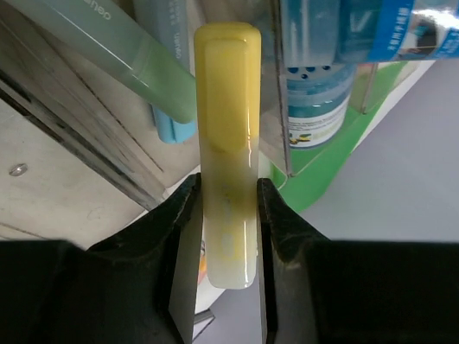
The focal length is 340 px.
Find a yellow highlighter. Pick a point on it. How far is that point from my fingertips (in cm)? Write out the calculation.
Where the fingertips would meet: pixel (230, 178), depth ≈ 14.9 cm
Yellow highlighter: pixel (226, 46), depth ≈ 10.6 cm
Forward = object depth − fingertip depth = 10.6 − 14.9 = -4.3 cm
Right of the fingertips ≈ 0.0 cm
Down from the fingertips ≈ -4.6 cm
Total distance = √(forward² + right² + down²) = √((-4.3)² + 0.0² + (-4.6)²) = 6.3 cm
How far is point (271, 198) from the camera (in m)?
0.115
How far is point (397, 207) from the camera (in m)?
0.626
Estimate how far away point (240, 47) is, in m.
0.106
